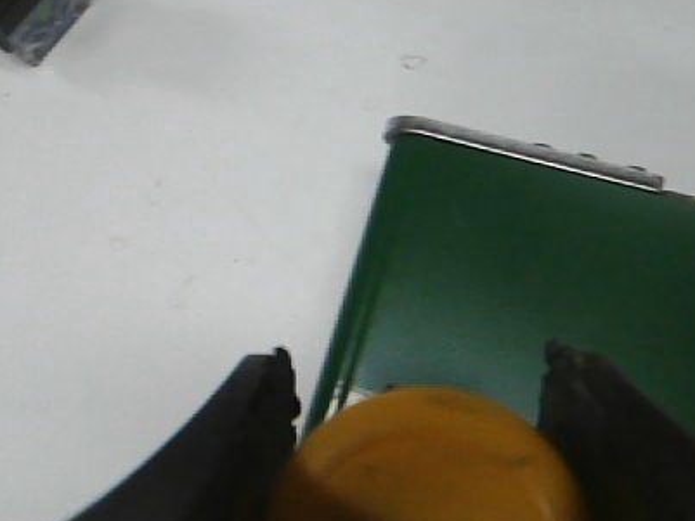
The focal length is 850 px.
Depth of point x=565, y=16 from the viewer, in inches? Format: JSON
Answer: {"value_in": 12.7}
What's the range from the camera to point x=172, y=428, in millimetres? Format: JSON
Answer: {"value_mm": 298}
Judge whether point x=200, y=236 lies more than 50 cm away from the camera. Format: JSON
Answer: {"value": false}
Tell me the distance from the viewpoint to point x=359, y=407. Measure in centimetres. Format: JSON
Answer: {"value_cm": 10.8}
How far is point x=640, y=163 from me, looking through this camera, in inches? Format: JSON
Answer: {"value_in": 12.1}
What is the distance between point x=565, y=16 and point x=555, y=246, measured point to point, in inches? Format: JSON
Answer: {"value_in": 5.1}
